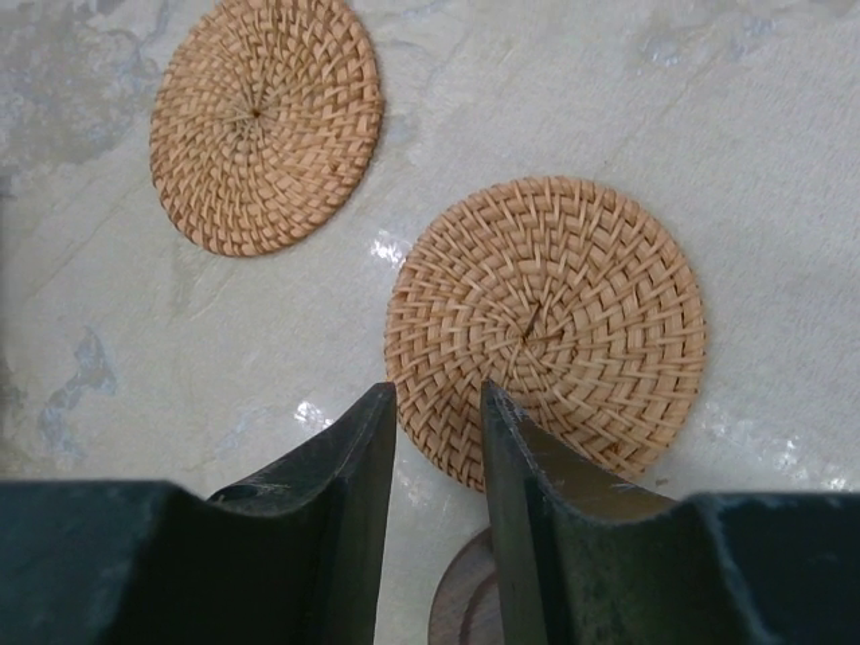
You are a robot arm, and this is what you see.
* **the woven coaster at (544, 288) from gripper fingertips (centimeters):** 5
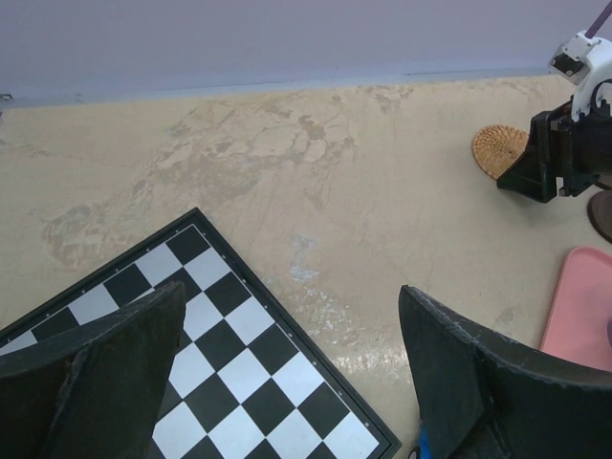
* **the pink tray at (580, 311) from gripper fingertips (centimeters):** 43
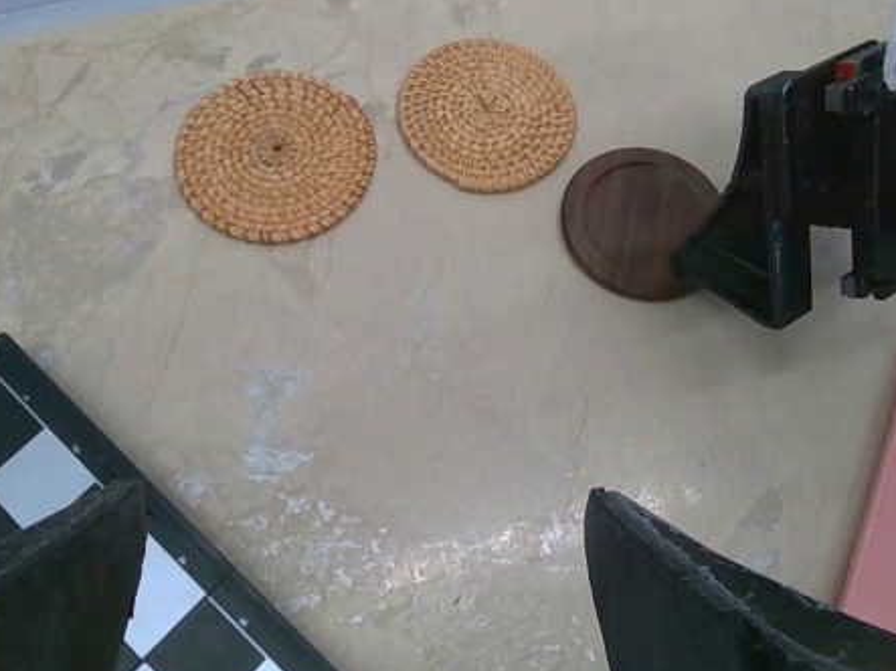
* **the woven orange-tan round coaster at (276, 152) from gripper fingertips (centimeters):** 32
